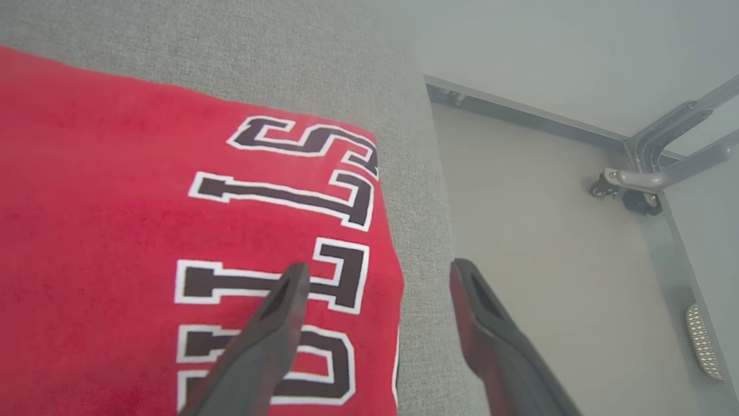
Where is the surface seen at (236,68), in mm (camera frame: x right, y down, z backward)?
(-81, -85, -223)

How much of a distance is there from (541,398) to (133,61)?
0.24 m

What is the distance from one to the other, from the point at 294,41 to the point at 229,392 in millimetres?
244

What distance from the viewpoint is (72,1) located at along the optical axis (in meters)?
0.20

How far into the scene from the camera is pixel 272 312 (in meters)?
0.09

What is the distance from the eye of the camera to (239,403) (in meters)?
0.07

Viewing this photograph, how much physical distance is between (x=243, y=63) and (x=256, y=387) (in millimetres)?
208

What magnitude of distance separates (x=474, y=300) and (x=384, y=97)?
0.20 metres

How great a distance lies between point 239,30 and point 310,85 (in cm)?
6.0

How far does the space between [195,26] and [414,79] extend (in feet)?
0.52

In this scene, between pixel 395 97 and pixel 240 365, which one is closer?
pixel 240 365

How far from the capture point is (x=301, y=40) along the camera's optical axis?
0.851ft

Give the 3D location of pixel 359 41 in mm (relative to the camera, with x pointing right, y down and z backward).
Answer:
(-8, -129, -286)

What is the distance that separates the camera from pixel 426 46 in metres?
0.65

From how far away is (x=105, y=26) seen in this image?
0.667ft

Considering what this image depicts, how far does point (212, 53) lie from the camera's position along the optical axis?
0.729ft

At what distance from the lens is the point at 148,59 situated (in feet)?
0.67

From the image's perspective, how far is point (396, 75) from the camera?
0.937 feet

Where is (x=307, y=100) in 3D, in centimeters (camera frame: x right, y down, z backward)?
(-4.0, -6.8, -23.1)
